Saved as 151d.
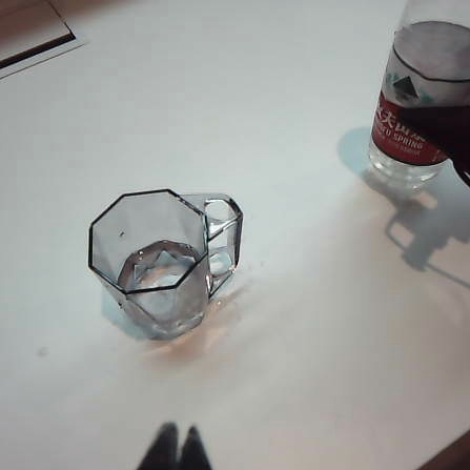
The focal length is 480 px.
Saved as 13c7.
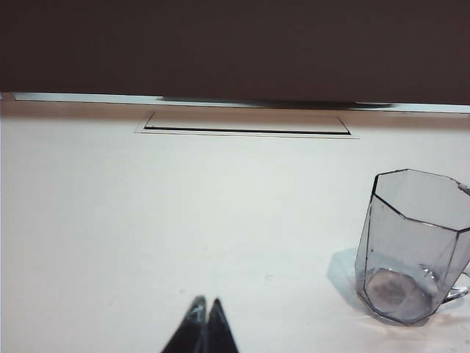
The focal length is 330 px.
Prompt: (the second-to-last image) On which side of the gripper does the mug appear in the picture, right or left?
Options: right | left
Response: left

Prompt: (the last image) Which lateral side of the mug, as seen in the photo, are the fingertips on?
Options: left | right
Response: left

